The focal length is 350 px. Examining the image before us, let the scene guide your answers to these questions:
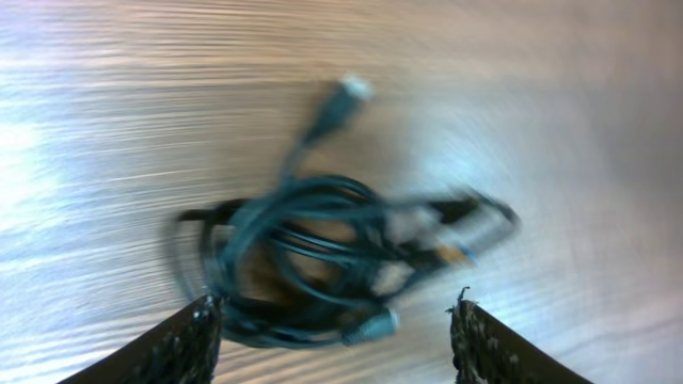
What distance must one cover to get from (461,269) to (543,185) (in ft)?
0.335

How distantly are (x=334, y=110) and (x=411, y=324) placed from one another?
0.159m

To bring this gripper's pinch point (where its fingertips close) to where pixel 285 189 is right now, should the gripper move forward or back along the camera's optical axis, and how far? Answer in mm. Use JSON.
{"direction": "forward", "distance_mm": 98}

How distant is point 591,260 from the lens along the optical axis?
311mm

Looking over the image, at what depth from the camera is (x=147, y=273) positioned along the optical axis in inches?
7.27

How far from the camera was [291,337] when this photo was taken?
0.202 metres

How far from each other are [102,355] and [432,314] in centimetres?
20.5

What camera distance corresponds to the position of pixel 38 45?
16.1cm

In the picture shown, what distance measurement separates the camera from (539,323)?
29.3 centimetres

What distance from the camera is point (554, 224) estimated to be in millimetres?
290

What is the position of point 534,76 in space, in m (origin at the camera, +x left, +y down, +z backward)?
(-0.151, -0.092, -0.270)

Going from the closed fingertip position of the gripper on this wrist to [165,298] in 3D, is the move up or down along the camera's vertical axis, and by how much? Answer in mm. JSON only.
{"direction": "down", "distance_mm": 24}

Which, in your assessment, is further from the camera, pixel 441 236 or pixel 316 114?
pixel 441 236

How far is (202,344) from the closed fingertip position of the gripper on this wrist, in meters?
0.035

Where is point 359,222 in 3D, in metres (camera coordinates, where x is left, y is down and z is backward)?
(-0.010, 0.017, -0.207)

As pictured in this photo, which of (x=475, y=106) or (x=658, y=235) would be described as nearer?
(x=475, y=106)

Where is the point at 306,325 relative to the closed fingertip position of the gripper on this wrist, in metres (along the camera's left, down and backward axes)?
(0.020, 0.044, -0.108)

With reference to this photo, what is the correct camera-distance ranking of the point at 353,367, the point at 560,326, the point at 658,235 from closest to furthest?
the point at 353,367 < the point at 560,326 < the point at 658,235

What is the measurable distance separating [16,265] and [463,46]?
29.1 cm

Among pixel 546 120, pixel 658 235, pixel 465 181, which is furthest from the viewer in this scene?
pixel 658 235

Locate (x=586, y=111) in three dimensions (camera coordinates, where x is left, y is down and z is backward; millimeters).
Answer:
(-209, -70, -293)

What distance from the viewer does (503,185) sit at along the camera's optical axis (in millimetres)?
267

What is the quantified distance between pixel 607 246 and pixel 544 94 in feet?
0.523

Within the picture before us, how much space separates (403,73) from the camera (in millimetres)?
229

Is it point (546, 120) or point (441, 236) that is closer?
point (441, 236)

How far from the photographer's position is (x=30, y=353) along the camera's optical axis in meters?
0.169

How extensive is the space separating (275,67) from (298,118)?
3.2 cm
